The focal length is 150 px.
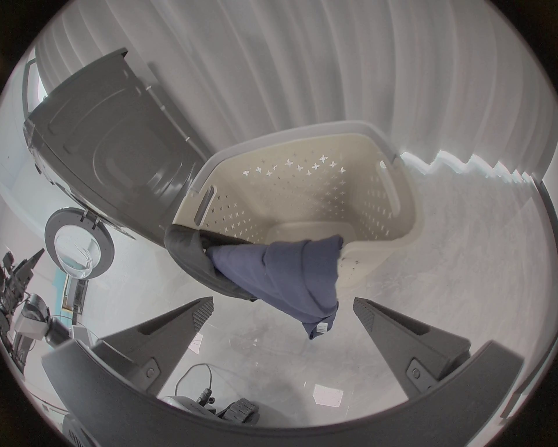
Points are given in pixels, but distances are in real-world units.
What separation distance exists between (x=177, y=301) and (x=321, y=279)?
0.734 meters

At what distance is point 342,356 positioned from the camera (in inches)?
12.06

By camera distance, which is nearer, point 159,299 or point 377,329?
point 377,329

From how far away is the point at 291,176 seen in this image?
375 mm

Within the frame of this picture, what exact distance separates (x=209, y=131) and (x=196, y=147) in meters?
0.143

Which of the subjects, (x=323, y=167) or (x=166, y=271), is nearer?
(x=323, y=167)

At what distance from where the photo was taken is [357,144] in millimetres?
257

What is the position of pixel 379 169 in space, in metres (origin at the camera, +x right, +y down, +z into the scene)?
(0.168, -0.089, 0.219)

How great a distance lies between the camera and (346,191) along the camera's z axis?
0.379 m

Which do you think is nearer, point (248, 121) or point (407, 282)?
point (407, 282)

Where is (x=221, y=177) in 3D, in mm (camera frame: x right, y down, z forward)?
(-148, -115, 364)

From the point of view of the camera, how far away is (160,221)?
415 millimetres

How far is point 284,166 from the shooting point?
351 mm

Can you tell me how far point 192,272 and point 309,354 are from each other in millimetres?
383

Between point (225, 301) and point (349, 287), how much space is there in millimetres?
431

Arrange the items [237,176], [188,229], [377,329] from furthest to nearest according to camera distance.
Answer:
[237,176] > [188,229] > [377,329]

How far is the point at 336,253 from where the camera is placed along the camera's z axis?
149mm

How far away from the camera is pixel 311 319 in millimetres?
334

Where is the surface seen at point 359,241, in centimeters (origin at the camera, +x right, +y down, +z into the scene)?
(7.7, 1.9, 13.4)

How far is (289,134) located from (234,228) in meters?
0.275

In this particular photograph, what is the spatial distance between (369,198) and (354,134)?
0.457 ft

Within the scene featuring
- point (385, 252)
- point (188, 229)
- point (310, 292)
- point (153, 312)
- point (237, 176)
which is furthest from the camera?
point (153, 312)

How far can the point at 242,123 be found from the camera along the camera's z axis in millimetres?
552
